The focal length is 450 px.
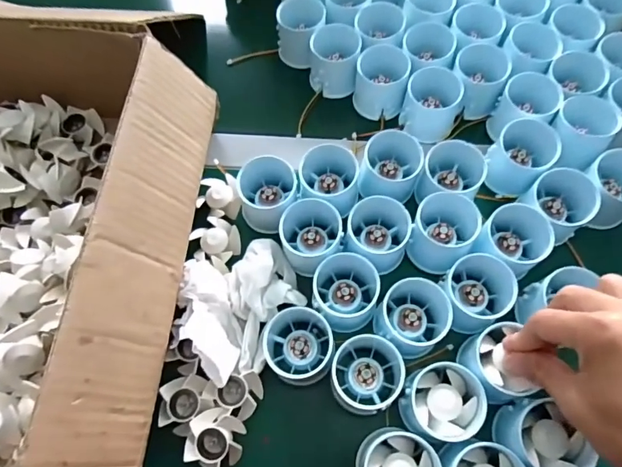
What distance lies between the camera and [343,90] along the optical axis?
0.483 m

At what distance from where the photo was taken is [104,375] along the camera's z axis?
11.28 inches

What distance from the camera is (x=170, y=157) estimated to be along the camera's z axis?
0.360m

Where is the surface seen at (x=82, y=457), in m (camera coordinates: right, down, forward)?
(-0.136, 0.133, 0.269)

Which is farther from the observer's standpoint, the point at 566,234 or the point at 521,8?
the point at 521,8

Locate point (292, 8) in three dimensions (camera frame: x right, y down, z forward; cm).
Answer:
(-2.0, -24.0, 48.2)

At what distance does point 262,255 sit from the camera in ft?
1.218

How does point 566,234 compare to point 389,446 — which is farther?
point 566,234

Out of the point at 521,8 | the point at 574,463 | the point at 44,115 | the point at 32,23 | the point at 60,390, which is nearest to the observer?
the point at 60,390

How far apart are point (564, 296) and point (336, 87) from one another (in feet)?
0.996

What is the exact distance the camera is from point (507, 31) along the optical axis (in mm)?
459

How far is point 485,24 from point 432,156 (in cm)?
16.3

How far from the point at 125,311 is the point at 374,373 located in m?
0.183

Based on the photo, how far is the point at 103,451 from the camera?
0.918ft

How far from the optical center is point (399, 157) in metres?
0.431

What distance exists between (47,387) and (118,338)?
0.050 metres

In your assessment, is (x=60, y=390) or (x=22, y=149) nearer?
(x=60, y=390)

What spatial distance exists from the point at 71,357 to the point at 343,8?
432mm

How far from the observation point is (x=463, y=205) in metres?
0.374

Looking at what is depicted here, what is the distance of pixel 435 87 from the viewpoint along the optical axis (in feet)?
1.474

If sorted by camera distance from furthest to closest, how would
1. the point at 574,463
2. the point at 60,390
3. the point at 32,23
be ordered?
the point at 32,23
the point at 574,463
the point at 60,390

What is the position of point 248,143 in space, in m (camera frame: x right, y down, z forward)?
(-0.065, -0.094, 0.472)

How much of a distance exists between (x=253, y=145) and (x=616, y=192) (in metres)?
0.339
